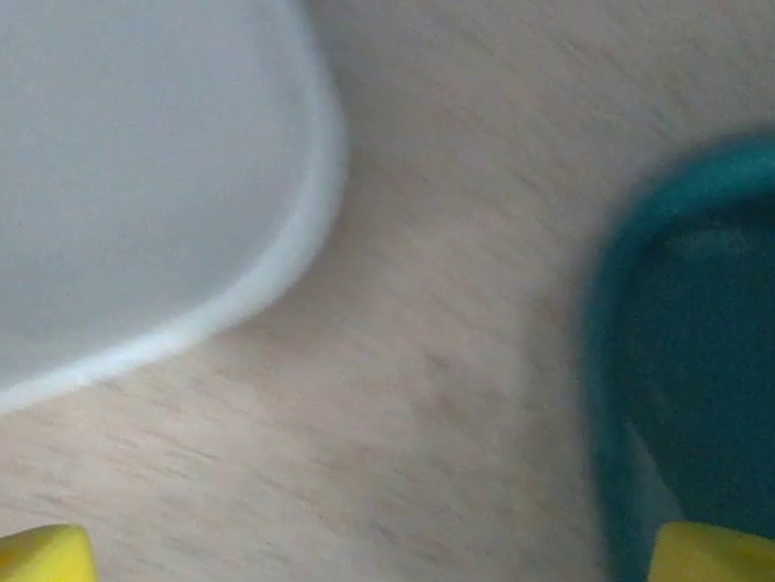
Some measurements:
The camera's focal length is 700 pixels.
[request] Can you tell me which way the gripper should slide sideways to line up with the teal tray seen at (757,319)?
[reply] Right
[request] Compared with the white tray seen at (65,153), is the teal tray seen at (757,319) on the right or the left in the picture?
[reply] Right
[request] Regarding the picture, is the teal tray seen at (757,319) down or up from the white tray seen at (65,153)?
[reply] Down
